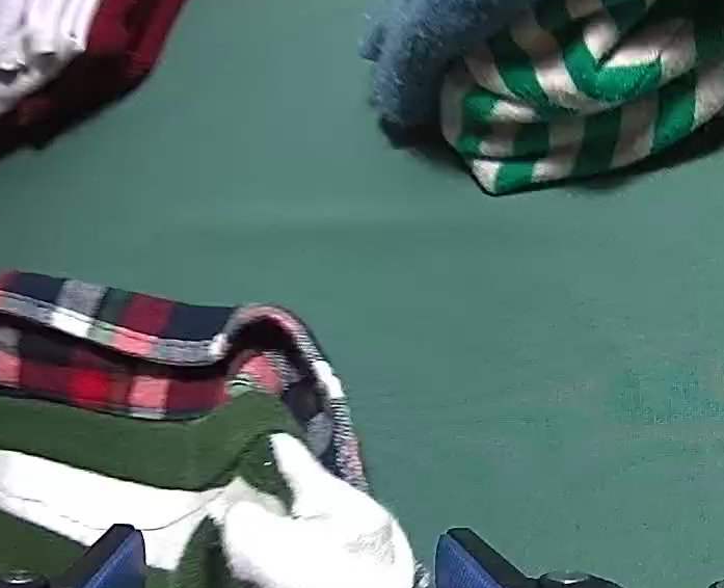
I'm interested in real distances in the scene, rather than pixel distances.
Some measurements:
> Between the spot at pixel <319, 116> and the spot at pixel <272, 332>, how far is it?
~4.4 inches
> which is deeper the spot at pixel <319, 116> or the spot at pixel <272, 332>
The spot at pixel <319, 116>
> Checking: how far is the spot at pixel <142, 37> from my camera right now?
~15.2 inches
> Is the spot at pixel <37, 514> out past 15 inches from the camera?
No
